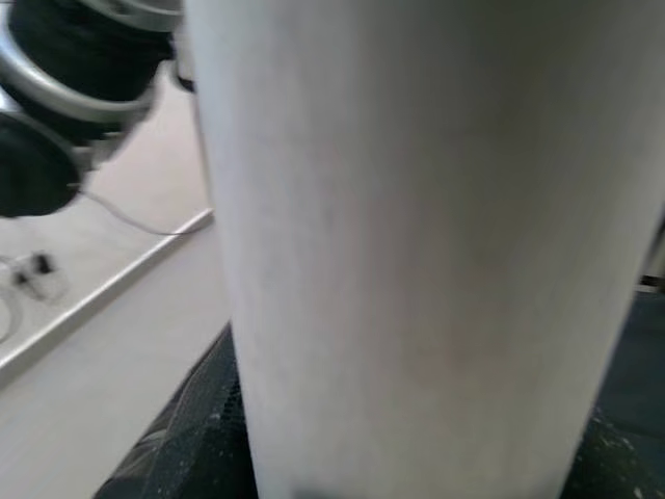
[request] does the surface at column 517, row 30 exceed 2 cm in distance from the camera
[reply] Yes
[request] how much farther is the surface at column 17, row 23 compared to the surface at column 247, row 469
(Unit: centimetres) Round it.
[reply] 14 cm
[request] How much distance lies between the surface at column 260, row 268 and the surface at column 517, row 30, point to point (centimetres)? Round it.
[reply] 4 cm
